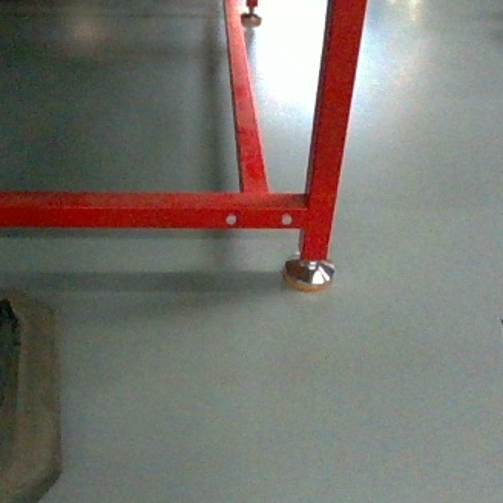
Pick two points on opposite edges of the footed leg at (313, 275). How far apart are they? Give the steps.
Physical size ≈ 7.8 cm
Opposite edges: (282, 272), (333, 278)
Apparent size = √((333 - 282)² + (278 - 272)²) = 51 px
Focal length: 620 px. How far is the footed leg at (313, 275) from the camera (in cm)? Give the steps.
Depth = focal length · physical size / apparent size = 620 · 7.8 / 51 = 94.8 cm
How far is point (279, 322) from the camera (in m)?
0.90
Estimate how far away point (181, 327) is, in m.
0.89
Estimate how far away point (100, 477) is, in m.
0.69
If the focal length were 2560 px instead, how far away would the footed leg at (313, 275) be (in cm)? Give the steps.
Depth = focal length · physical size / apparent size = 2560 · 7.8 / 51 = 391.5 cm
